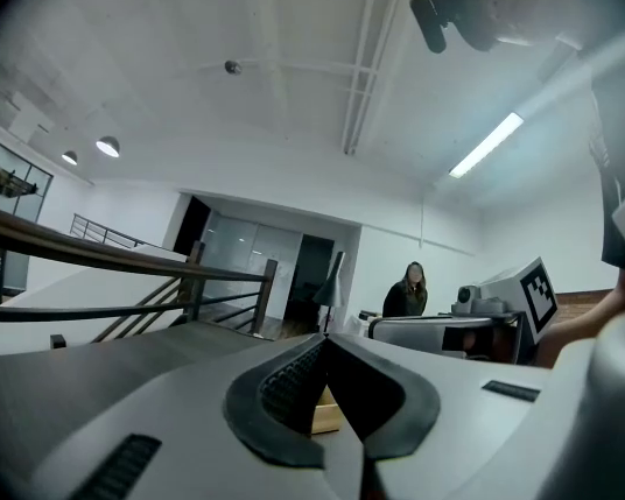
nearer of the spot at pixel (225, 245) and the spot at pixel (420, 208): The spot at pixel (420, 208)
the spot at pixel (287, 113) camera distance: 2.53 m
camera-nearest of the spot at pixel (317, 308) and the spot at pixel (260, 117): The spot at pixel (260, 117)
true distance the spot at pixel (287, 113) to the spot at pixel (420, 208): 2.84 m
